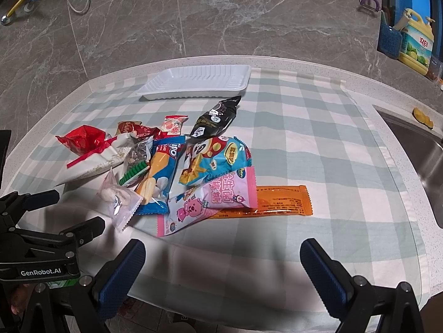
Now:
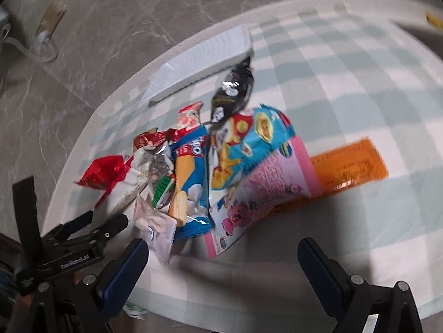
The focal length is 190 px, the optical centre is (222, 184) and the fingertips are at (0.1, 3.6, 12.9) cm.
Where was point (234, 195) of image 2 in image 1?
[193, 192]
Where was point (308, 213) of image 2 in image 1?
[243, 223]
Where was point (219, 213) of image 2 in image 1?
[177, 204]
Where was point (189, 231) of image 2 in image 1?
[148, 210]
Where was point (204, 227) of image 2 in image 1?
[162, 211]
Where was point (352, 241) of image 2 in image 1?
[270, 251]
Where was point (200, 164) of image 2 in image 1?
[171, 163]
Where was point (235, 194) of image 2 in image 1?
[194, 191]
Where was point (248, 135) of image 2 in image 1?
[218, 155]
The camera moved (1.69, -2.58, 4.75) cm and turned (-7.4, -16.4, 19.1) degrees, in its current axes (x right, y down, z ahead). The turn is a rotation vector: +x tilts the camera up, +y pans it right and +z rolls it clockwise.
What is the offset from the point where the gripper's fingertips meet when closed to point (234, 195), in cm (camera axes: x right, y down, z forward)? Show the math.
In image 1: (193, 192)
Lens distortion: small
Corrected for the turn = (193, 192) rotated by (7.4, 16.4, -19.1) degrees = (247, 168)
Parallax in y = 168 - 195 = -27 px
Pixels from centre = 168 - 184 = -16 px
Depth = (focal length * move down - pixels from centre * move ahead) / parallax = (190 * (-2.58) - (-16) * 4.75) / (-27) = (-490.2 - (-76)) / (-27) = -414.2 / (-27) = 15.3 cm
Right of the camera = (x - centre x) * depth / focal length = (234 - 222) * 15.3 / 190 = 1.0 cm
Down from the camera = (y - centre y) * depth / focal length = (195 - 184) * 15.3 / 190 = 0.9 cm
Offset = (right, down, depth) - fingertips = (1.0, 0.9, 15.3) - (0.1, 3.6, 12.9) = (0.9, -2.7, 2.4) cm
Would closing now pinch that exact spot? no
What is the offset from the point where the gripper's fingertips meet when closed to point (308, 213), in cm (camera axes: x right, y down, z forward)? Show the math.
In image 1: (243, 223)
Lens distortion: small
Corrected for the turn = (243, 223) rotated by (7.4, 16.4, -19.1) degrees = (308, 181)
Parallax in y = 181 - 213 = -32 px
Pixels from centre = 181 - 184 = -3 px
Depth = (focal length * move down - pixels from centre * move ahead) / parallax = (190 * (-2.58) - (-3) * 4.75) / (-32) = (-490.2 - (-14.25)) / (-32) = -475.95 / (-32) = 14.9 cm
Right of the camera ≈ 7.3 cm
Down from the camera ≈ 2.4 cm
Offset = (right, down, depth) - fingertips = (7.3, 2.4, 14.9) - (0.1, 3.6, 12.9) = (7.2, -1.2, 2.0) cm
Would closing now pinch that exact spot? no
